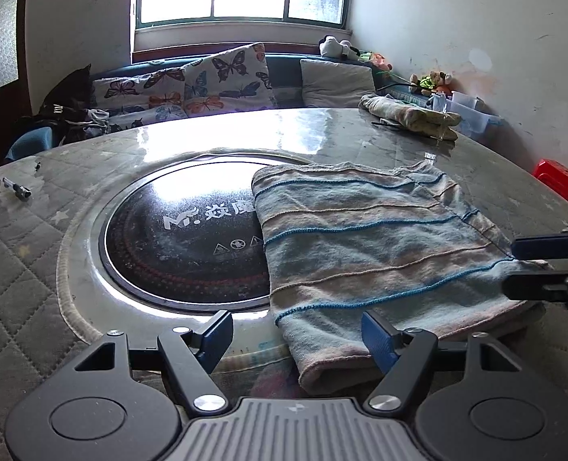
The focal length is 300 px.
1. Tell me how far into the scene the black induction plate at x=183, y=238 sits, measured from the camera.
24.4 centimetres or so.
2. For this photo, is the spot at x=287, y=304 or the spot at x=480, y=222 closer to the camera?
I'd say the spot at x=287, y=304.
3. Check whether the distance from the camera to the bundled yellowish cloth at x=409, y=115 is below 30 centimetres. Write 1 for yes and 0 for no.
0
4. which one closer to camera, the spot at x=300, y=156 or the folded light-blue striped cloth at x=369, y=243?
The folded light-blue striped cloth at x=369, y=243, by the look of it.
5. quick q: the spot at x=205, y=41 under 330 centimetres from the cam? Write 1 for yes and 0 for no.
1
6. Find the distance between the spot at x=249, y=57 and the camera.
It's roughly 168.8 centimetres from the lens.
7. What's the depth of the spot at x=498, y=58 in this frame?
Estimated at 131.2 centimetres.
